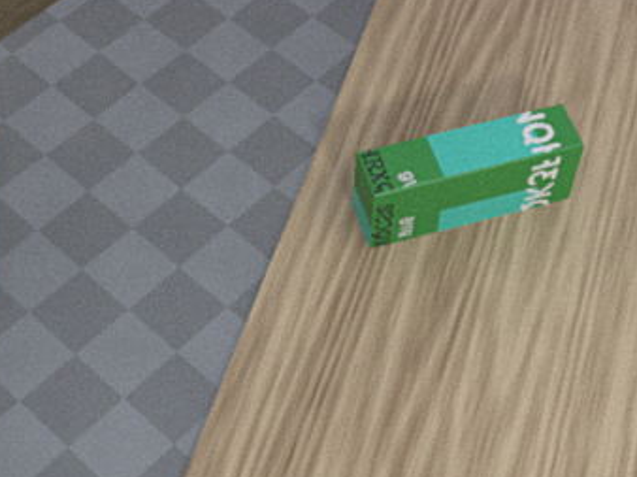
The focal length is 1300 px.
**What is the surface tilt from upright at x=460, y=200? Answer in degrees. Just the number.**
0

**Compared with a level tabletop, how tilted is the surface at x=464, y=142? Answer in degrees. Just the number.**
0

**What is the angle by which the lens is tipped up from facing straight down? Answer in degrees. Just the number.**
34

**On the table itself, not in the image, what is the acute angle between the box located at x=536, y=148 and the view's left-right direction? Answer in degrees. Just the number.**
17

